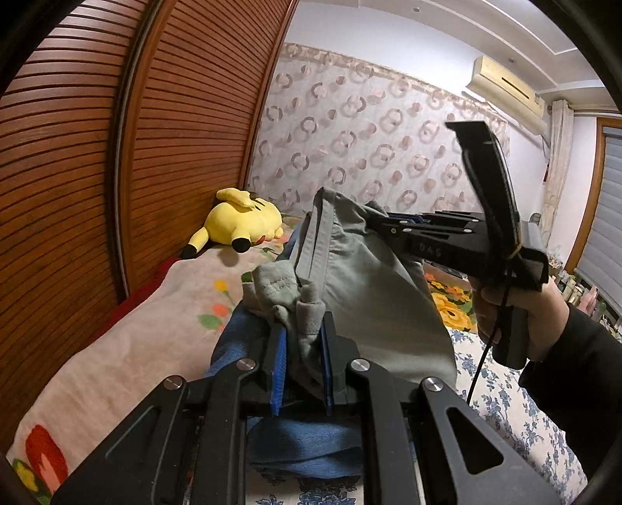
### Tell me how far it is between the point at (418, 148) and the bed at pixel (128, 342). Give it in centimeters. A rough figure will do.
roughly 205 cm

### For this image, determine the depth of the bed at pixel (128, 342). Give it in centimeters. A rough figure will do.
roughly 39 cm

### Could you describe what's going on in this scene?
In a bedroom, a black gripper in the foreground is holding grey-green and blue fabric above a bed with floral bedding. On the right, a person's hand grips another black handheld device, and a yellow plush toy lies further back on the bed. Behind are a curved wooden panel, a wall with a ring pattern and an air conditioner mounted high up.

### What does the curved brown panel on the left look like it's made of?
It looks like it's made of wood.

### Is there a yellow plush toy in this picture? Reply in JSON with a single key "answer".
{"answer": "yes"}

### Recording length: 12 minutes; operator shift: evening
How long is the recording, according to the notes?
The recording is 12 minutes long.

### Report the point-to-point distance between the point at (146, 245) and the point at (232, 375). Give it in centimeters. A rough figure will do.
roughly 61 cm

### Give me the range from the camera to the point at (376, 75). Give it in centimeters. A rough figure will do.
roughly 143 cm

